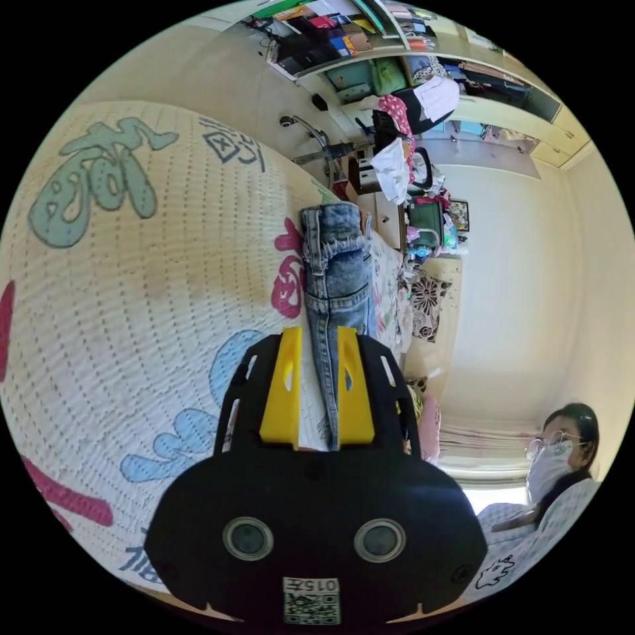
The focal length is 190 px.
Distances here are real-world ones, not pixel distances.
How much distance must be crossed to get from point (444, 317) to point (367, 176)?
1.39 meters

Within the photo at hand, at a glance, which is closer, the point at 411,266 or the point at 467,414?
the point at 411,266

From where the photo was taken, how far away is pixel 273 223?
0.14 metres

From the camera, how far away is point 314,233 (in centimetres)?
16.5

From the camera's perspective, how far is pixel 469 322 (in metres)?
1.50

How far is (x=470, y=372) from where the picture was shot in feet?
5.32

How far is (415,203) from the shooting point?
1.18 metres

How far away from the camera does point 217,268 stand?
4.03 inches

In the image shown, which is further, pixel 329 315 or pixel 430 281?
pixel 430 281

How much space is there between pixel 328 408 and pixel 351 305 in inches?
5.75

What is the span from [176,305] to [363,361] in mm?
104

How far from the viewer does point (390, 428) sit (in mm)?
62

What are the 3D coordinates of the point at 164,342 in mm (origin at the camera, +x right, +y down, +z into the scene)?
(-82, 10, 77)

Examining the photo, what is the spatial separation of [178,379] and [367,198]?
58.50 inches

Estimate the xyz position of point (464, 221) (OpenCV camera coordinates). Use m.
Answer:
(1.314, -0.923, 1.226)

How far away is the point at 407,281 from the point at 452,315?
2.386 ft

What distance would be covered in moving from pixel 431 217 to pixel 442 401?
1.95 meters

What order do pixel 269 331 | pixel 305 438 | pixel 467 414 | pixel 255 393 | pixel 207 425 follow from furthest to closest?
pixel 467 414
pixel 305 438
pixel 269 331
pixel 207 425
pixel 255 393

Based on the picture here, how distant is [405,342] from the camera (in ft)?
4.24

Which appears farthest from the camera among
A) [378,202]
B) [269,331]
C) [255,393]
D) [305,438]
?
[378,202]

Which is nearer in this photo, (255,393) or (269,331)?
(255,393)

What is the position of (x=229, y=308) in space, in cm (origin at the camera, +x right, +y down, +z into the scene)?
(-6.0, -1.0, 11.5)

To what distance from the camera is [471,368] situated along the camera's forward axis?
160.8 centimetres
